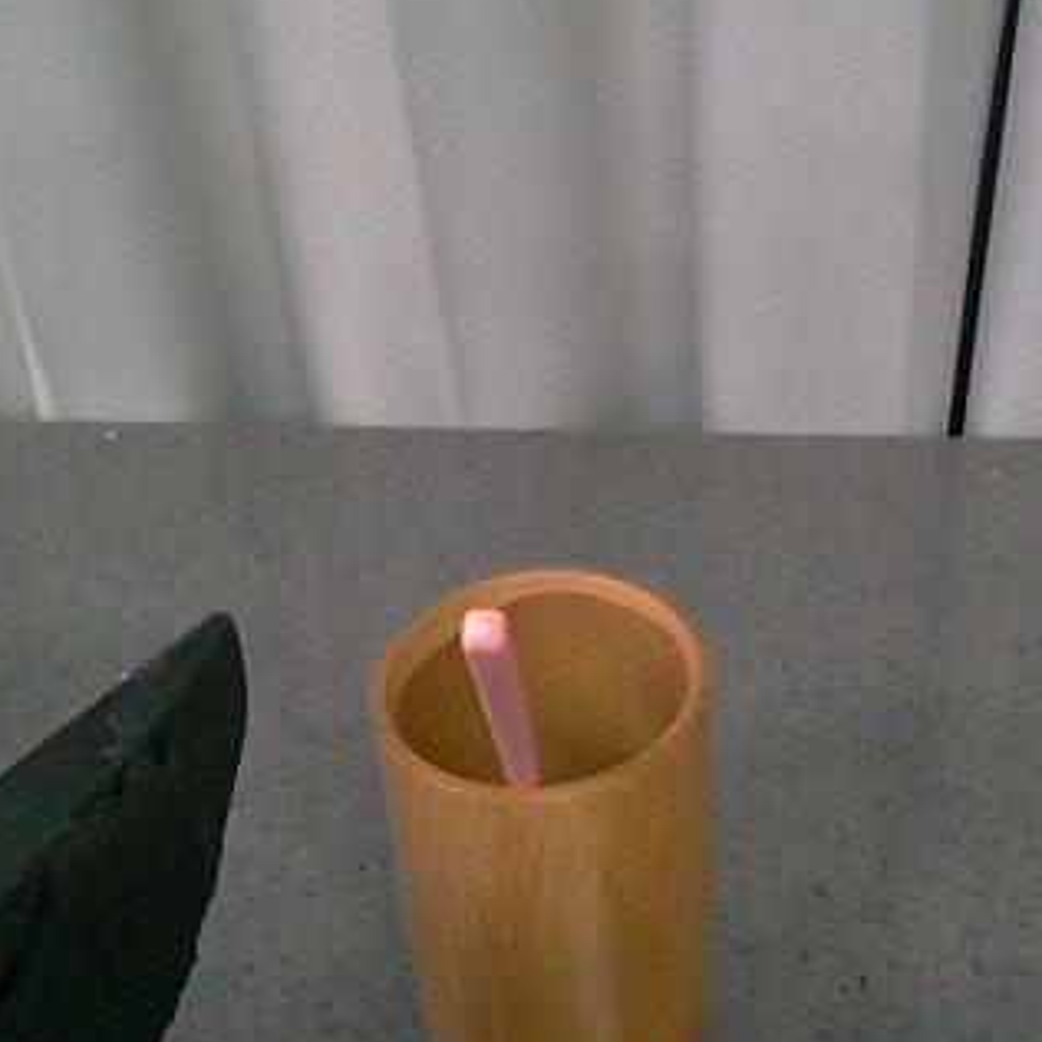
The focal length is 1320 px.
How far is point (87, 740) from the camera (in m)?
0.084
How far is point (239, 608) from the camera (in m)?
0.534
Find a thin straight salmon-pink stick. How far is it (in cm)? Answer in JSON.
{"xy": [486, 631], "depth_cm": 21.7}
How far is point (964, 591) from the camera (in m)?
0.538
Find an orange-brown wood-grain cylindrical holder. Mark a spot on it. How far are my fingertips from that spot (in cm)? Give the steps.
Where the fingertips would meet: at (756, 656), depth ≈ 10.0 cm
Orange-brown wood-grain cylindrical holder: at (558, 895), depth ≈ 29.6 cm
Forward = object depth − fingertip depth = 29.6 − 10.0 = 19.6 cm
Right of the fingertips ≈ -2.9 cm
Down from the fingertips ≈ 9.8 cm
Distance = √(forward² + right² + down²) = √(19.6² + (-2.9)² + 9.8²) = 22.1 cm
